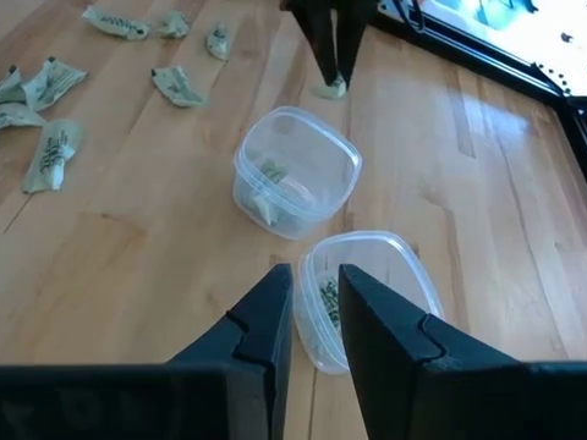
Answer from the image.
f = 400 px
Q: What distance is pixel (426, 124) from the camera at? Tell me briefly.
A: About 472 millimetres.
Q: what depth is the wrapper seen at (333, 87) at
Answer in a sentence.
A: Its depth is about 297 millimetres.
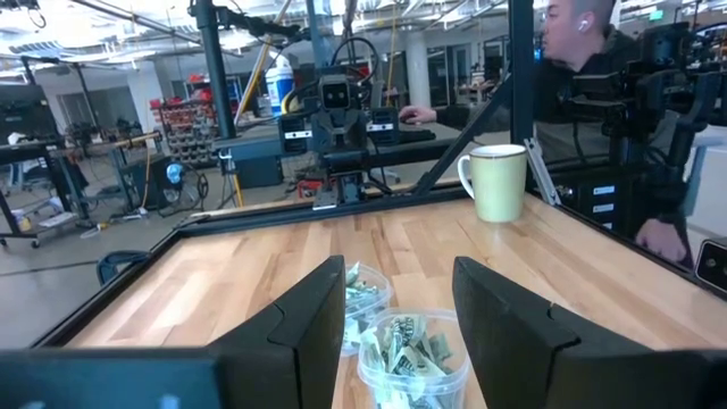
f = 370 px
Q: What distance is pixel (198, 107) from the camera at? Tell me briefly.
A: About 3481 millimetres.
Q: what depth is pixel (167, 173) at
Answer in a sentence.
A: Its depth is about 3467 millimetres.
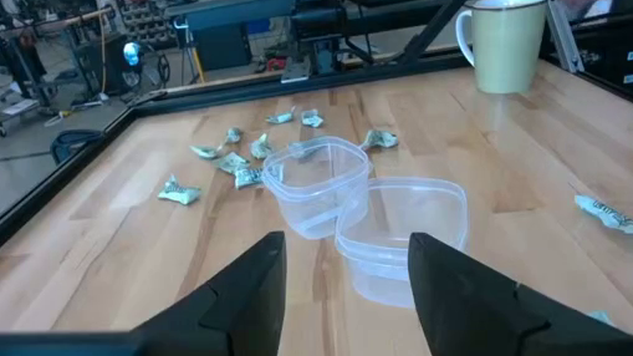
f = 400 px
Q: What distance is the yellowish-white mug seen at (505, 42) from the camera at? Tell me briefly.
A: About 437 millimetres.
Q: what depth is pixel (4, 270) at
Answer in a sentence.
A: Its depth is about 313 millimetres.
